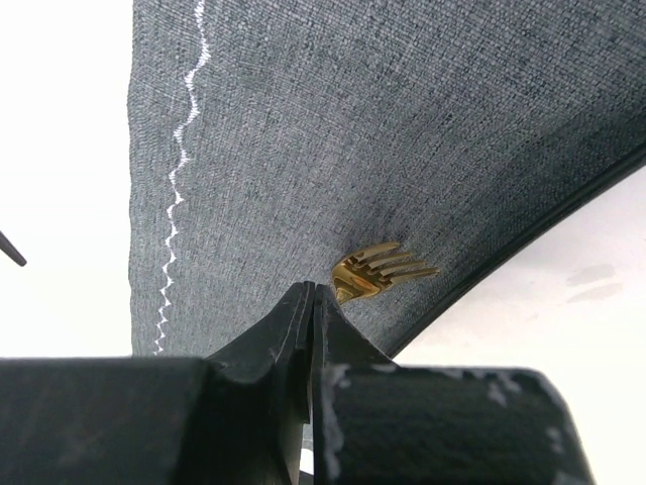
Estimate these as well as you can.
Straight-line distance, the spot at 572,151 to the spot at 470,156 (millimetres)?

27

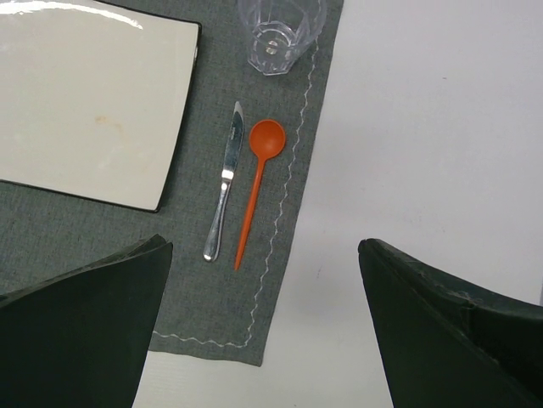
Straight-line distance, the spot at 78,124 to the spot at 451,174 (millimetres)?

449

